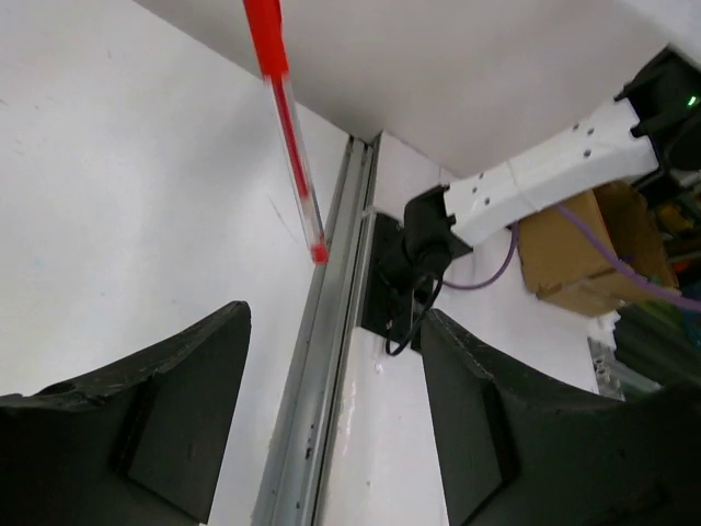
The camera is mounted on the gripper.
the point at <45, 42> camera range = 48.7 centimeters
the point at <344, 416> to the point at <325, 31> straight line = 54.2 centimeters
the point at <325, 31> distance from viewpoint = 63.7 centimeters
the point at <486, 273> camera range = 73.5 centimeters
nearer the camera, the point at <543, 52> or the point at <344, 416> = the point at <344, 416>
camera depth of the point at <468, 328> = 64.6 centimeters
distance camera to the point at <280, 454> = 41.6 centimeters
